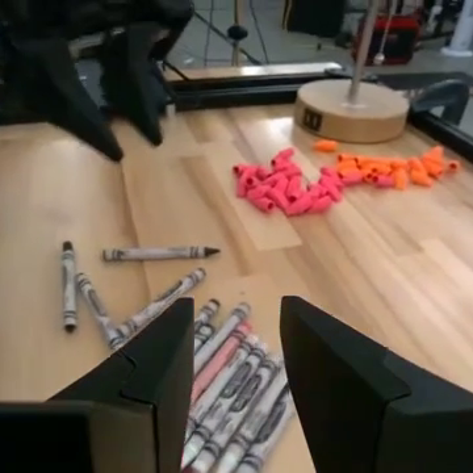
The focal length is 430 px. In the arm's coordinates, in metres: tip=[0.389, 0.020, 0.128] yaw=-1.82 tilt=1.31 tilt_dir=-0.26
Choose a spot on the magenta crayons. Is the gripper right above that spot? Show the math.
Magenta crayons: pixel (218, 361)
Where the gripper would land: below the picture
Error right in the picture ≈ 0.004 m
Error up in the picture ≈ 0.088 m
Picture right, in the arm's axes = (cos(yaw), sin(yaw)) = (cos(-1.82), sin(-1.82)) = (-0.247, -0.969)
Picture up, in the arm's axes = (-sin(yaw), cos(yaw)) = (0.969, -0.247)
Move = error right × picture right + error up × picture up = 0.004 × (-0.247, -0.969) + 0.088 × (0.969, -0.247) = (0.084, -0.026) m
New position = tip + move = (0.389, 0.020) + (0.084, -0.026) = (0.473, -0.006) m
Distance to move = √(0.084² + (-0.026)²) = 0.088 m
Lined up (within 0.02 m)? 0.088 ≥ 0.02, so no
